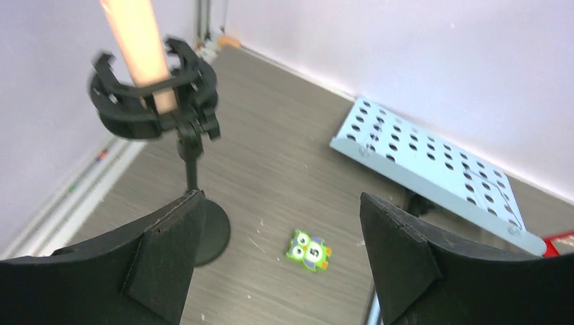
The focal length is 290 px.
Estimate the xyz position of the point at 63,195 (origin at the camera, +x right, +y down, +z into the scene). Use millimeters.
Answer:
(-350, 48, 453)

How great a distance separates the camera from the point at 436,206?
59.8 centimetres

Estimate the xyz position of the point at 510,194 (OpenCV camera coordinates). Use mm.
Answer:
(478, 64, 618)

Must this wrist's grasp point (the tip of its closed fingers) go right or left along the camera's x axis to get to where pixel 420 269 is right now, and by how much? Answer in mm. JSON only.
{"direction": "right", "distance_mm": 41}

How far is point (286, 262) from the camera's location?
0.477 meters

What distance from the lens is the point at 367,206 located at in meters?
0.136

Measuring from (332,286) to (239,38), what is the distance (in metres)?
0.583

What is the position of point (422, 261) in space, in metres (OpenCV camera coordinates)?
(0.039, 0.028, 0.083)

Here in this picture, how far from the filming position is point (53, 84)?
0.382m

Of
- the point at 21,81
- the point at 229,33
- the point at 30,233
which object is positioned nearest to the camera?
the point at 21,81

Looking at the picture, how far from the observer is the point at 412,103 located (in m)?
0.685

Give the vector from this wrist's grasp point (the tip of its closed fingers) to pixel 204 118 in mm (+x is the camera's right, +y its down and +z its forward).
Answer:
(-67, -56, 95)

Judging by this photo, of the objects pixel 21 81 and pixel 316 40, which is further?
pixel 316 40

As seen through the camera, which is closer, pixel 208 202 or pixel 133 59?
pixel 133 59

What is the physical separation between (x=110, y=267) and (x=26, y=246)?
47.6 cm

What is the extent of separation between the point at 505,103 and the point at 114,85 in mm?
709

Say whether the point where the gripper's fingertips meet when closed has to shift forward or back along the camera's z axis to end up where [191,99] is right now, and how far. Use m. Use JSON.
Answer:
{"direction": "forward", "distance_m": 0.098}

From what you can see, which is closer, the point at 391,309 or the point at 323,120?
the point at 391,309

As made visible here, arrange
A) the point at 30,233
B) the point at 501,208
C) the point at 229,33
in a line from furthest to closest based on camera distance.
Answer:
the point at 229,33, the point at 501,208, the point at 30,233

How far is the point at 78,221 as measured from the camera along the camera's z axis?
429 millimetres

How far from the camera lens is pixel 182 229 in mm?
118

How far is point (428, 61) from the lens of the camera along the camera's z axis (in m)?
0.595

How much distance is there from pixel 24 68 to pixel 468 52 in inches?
27.35

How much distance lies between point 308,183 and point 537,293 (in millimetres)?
510

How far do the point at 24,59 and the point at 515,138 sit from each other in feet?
2.922

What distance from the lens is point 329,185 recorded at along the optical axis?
0.570 metres

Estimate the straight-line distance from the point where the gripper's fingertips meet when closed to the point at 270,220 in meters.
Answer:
0.365
